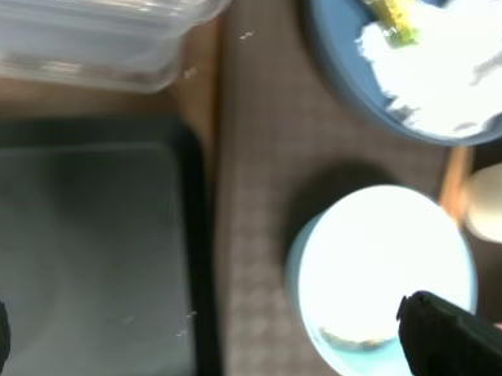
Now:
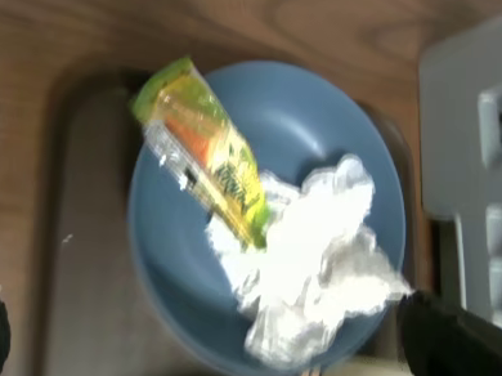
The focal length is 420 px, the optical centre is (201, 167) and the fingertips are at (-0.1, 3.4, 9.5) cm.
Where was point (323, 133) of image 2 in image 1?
out of view
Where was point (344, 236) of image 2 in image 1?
[489, 48]
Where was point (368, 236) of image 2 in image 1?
out of view
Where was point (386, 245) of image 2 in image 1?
out of view
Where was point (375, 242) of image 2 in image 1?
out of view
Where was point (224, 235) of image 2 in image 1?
[377, 37]
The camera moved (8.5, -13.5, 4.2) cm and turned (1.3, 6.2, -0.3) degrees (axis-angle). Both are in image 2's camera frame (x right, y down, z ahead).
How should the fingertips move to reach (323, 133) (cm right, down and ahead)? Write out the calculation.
Same point in image 1: out of view, so can't triangulate
Depth by eye ≈ 31.8 cm
Right of the camera = (x - centre x) × depth / focal length = (323 - 201) × 31.8 / 420 = 9.2 cm
Down from the camera = (y - centre y) × depth / focal length = (133 - 167) × 31.8 / 420 = -2.6 cm
From the fingertips = (right, down, depth) - fingertips = (9.2, -2.6, 31.8) - (-0.1, 3.4, 9.5) = (9.3, -6.0, 22.3) cm
If I closed now, would that point be between the fingertips? no
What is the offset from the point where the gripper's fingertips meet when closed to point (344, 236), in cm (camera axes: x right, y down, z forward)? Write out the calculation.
Same point in image 1: (489, 48)
Lens distortion: small
Without the rotation = (489, 48) rotated by (-1.3, -6.2, 0.3) degrees = (426, 67)
Parallax in y = 67 - 236 = -169 px
Pixels from centre = 67 - 167 = -100 px
Depth = (focal length × move down - pixels from centre × move ahead) / parallax = (420 × (-13.5) - (-100) × 4.2) / (-169) = (-5670 - (-420)) / (-169) = -5250 / (-169) = 31.1 cm
Right of the camera = (x - centre x) × depth / focal length = (344 - 201) × 31.1 / 420 = 10.6 cm
Down from the camera = (y - centre y) × depth / focal length = (236 - 167) × 31.1 / 420 = 5.1 cm
From the fingertips = (right, down, depth) - fingertips = (10.6, 5.1, 31.1) - (-0.1, 3.4, 9.5) = (10.7, 1.7, 21.6) cm
If I closed now, would that point be between the fingertips? no
